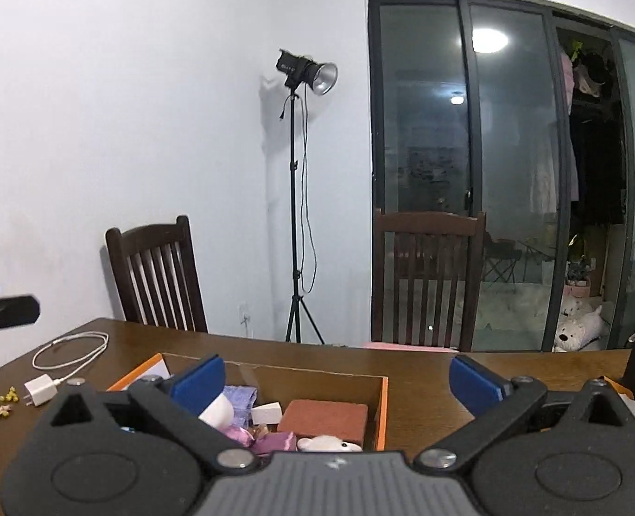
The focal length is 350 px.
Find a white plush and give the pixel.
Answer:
(325, 443)

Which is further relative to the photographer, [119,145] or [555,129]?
[555,129]

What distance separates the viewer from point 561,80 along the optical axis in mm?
1473

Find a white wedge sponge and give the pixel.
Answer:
[267, 414]

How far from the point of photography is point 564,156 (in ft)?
5.109

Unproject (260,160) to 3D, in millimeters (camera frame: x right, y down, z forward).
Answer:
(-318, -544, 1848)

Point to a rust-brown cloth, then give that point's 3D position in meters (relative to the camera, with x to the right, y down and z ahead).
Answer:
[323, 419], at (0.005, 0.182, 0.359)

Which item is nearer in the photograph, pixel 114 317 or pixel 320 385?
pixel 320 385

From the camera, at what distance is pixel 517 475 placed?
41 mm

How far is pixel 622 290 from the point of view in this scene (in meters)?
1.588

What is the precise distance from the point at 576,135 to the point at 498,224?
145.2 cm

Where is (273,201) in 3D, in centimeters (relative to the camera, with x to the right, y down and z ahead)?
(-25.5, -32.2, 195.3)

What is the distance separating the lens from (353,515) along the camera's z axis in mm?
39

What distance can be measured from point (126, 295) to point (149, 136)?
0.516 meters

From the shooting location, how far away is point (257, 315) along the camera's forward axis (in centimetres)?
186.4

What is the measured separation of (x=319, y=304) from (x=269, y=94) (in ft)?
4.149

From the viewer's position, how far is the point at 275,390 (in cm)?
41.1

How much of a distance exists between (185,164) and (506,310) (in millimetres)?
1922

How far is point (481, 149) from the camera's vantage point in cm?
170.6

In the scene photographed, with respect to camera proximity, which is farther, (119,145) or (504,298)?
(504,298)
